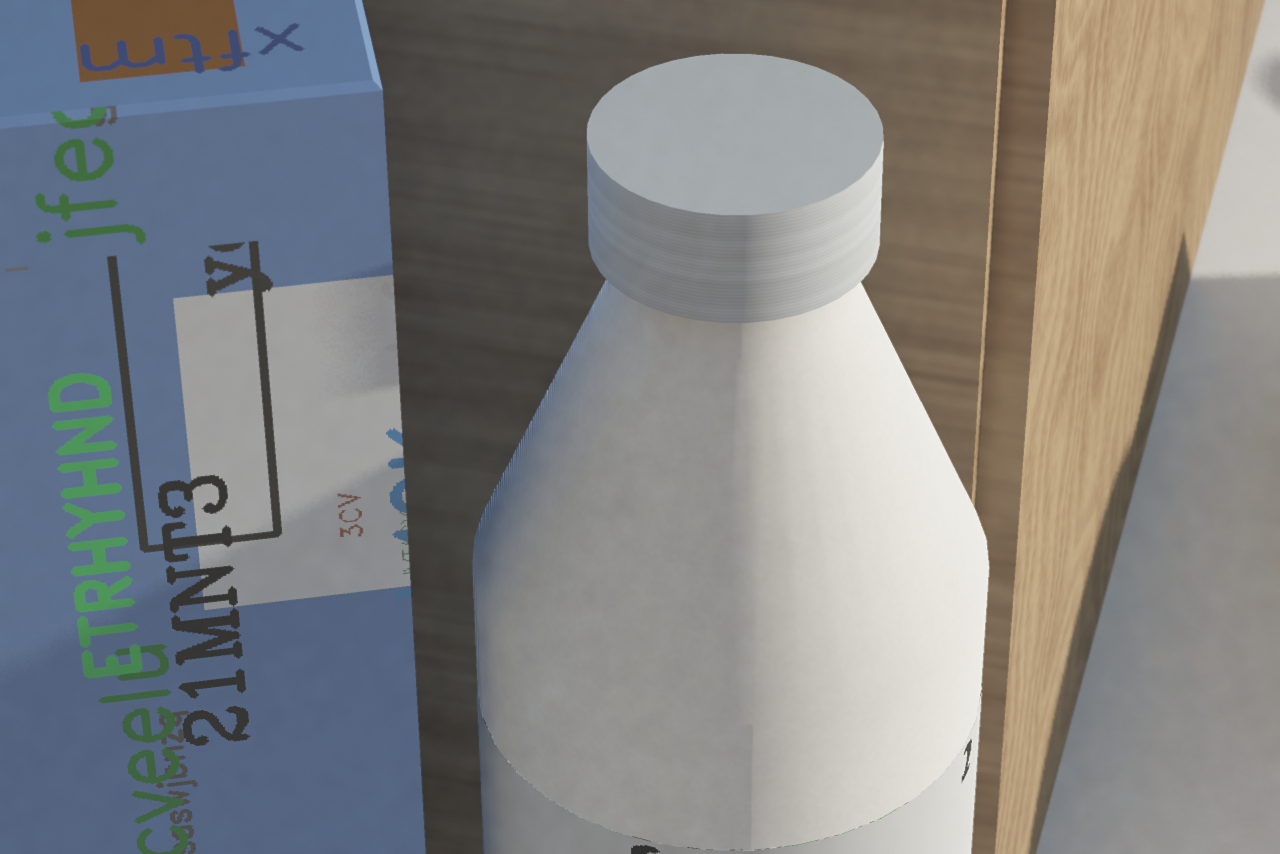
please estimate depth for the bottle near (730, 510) About 382 mm.
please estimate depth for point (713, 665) About 386 mm.
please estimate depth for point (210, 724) About 399 mm.
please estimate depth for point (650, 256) About 371 mm.
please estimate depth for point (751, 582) About 384 mm.
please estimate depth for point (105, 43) About 361 mm.
